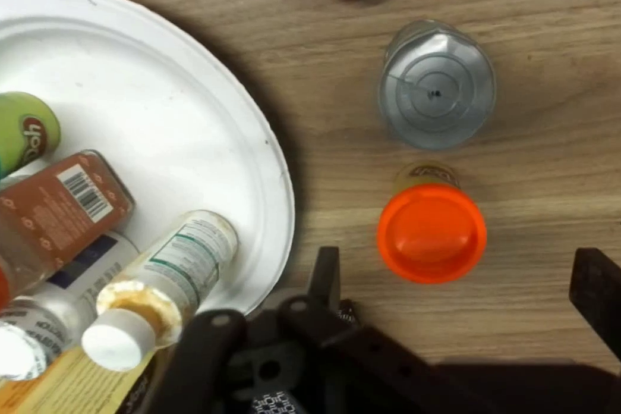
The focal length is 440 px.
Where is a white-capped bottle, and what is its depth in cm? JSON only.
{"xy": [155, 294], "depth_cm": 20.0}
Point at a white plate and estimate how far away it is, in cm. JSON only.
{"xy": [150, 102], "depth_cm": 23.8}
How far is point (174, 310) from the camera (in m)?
0.204
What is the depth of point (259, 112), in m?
0.217
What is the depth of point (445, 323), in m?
0.294
